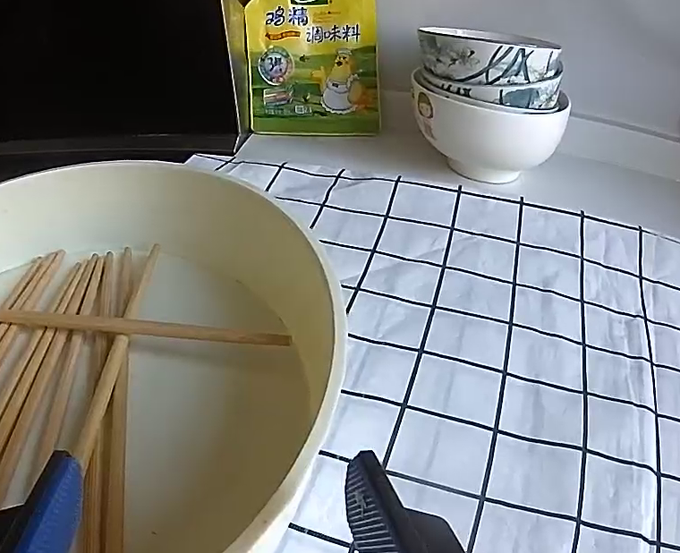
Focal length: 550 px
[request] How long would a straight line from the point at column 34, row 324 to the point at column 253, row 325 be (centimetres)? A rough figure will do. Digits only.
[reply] 12
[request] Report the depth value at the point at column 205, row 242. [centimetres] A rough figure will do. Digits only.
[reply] 30
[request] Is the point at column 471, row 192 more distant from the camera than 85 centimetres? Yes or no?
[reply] no
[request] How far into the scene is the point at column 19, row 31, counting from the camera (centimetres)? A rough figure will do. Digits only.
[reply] 45
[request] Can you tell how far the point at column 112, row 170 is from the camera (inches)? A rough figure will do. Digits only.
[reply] 12
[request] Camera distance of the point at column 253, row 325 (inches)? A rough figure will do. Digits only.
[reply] 11
